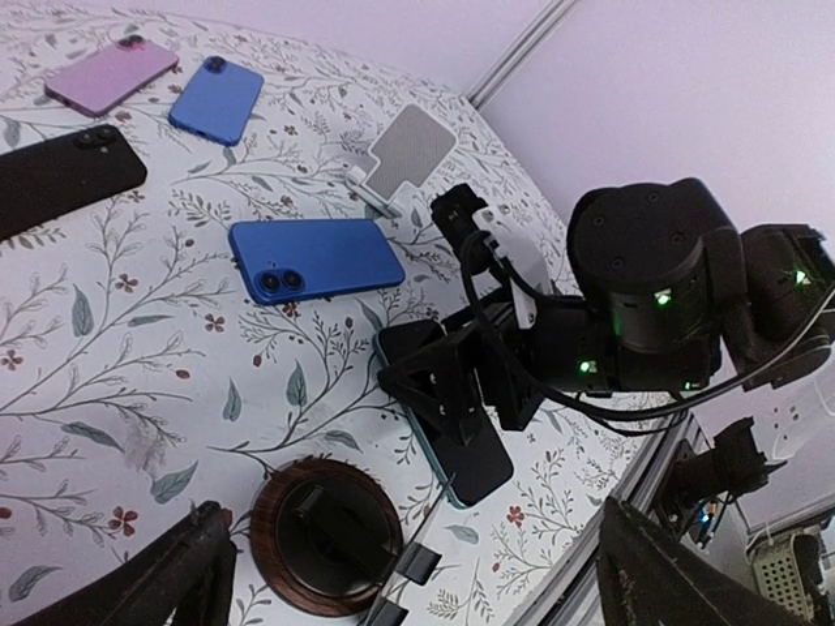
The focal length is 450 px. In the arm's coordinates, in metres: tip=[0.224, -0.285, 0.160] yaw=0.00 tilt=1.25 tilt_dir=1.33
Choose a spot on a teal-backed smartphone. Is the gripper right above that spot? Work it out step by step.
Teal-backed smartphone: at (483, 466)
Going straight down, the gripper lands at: (237, 570)
Offset right in the image ≈ 0.165 m
Offset up in the image ≈ 0.097 m
Image right, in the arm's axes = (cos(yaw), sin(yaw)) = (cos(0.00), sin(0.00)) = (1.000, 0.000)
Image up, in the arm's axes = (-sin(yaw), cos(yaw)) = (0.000, 1.000)
Move = offset right · image right + offset up · image up = 0.165 · (1.000, 0.000) + 0.097 · (0.000, 1.000) = (0.165, 0.097) m
New position = tip + move = (0.224, -0.285) + (0.165, 0.097) = (0.389, -0.188) m
Length of the move = √(0.165² + 0.097²) = 0.191 m
Lined up (within 0.02 m)? 0.191 ≥ 0.02, so no
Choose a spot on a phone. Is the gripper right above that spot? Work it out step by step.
Phone: at (102, 78)
Going straight down, the gripper lands at: (237, 570)
Offset right in the image ≈ -0.235 m
Offset up in the image ≈ 0.320 m
Image right, in the arm's axes = (cos(yaw), sin(yaw)) = (cos(0.00), sin(0.00)) = (1.000, 0.000)
Image up, in the arm's axes = (-sin(yaw), cos(yaw)) = (0.000, 1.000)
Move = offset right · image right + offset up · image up = -0.235 · (1.000, 0.000) + 0.320 · (0.000, 1.000) = (-0.235, 0.320) m
New position = tip + move = (0.224, -0.285) + (-0.235, 0.320) = (-0.011, 0.035) m
Length of the move = √((-0.235)² + 0.320²) = 0.397 m
Lined up (within 0.02 m)? 0.397 ≥ 0.02, so no
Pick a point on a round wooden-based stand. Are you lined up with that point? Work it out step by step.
Round wooden-based stand: at (300, 561)
Going straight down, the gripper lands at: (237, 570)
Offset right in the image ≈ 0.030 m
Offset up in the image ≈ 0.010 m
Image right, in the arm's axes = (cos(yaw), sin(yaw)) = (cos(0.00), sin(0.00)) = (1.000, 0.000)
Image up, in the arm's axes = (-sin(yaw), cos(yaw)) = (0.000, 1.000)
Move = offset right · image right + offset up · image up = 0.030 · (1.000, 0.000) + 0.010 · (0.000, 1.000) = (0.030, 0.010) m
New position = tip + move = (0.224, -0.285) + (0.030, 0.010) = (0.254, -0.275) m
Length of the move = √(0.030² + 0.010²) = 0.032 m
Lined up (within 0.02 m)? 0.032 ≥ 0.02, so no
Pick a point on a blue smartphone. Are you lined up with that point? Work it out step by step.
Blue smartphone: at (291, 260)
Going straight down, the gripper lands at: (237, 570)
Offset right in the image ≈ -0.008 m, after correcting for the viewing angle (in raw pixels, the point is right of the landing spot)
Offset up in the image ≈ 0.213 m
Image right, in the arm's axes = (cos(yaw), sin(yaw)) = (cos(0.00), sin(0.00)) = (1.000, 0.000)
Image up, in the arm's axes = (-sin(yaw), cos(yaw)) = (0.000, 1.000)
Move = offset right · image right + offset up · image up = -0.008 · (1.000, 0.000) + 0.213 · (0.000, 1.000) = (-0.008, 0.213) m
New position = tip + move = (0.224, -0.285) + (-0.008, 0.213) = (0.216, -0.072) m
Length of the move = √((-0.008)² + 0.213²) = 0.213 m
Lined up (within 0.02 m)? 0.213 ≥ 0.02, so no
